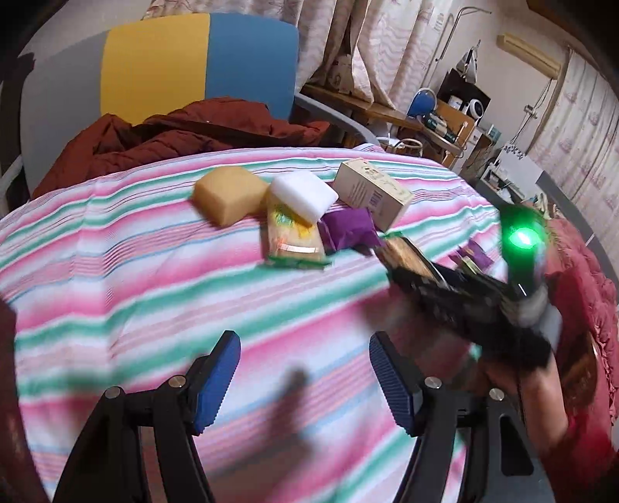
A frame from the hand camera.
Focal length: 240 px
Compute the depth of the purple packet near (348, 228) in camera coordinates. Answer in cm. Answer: Approximately 23.0 centimeters.
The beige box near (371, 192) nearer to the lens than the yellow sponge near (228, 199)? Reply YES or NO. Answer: NO
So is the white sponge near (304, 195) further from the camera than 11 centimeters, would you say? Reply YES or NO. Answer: YES
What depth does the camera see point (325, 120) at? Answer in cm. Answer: It's about 72.6 centimeters away.
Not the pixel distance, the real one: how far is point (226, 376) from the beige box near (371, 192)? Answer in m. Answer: About 0.256 meters.
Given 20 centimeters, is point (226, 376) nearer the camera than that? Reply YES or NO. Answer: YES
